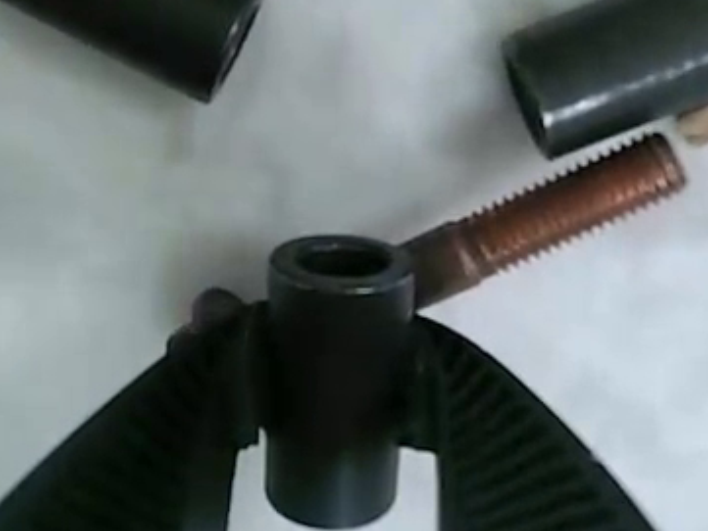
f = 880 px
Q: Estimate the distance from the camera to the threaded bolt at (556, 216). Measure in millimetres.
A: 124
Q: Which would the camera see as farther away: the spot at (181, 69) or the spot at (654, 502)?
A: spot at (654, 502)
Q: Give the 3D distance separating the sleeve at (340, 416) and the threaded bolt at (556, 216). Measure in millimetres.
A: 41
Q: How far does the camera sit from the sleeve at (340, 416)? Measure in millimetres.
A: 119
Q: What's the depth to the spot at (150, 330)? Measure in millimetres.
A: 141
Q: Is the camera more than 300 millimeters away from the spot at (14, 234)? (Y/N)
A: N
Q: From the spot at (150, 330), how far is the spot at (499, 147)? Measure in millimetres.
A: 62
